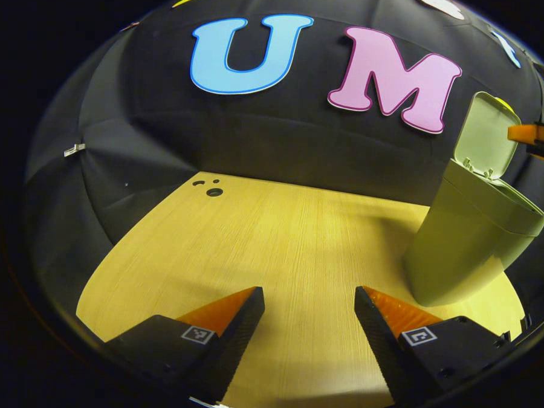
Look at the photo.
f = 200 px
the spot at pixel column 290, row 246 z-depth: 418 millimeters.
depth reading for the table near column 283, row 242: 429 millimeters.
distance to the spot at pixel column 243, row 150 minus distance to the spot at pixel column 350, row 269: 213 millimeters.
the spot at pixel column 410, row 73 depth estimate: 283 millimeters.
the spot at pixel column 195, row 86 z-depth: 430 millimeters.
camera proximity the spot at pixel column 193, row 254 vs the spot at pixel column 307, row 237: The spot at pixel column 193, row 254.
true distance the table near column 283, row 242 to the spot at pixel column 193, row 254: 205 millimeters.
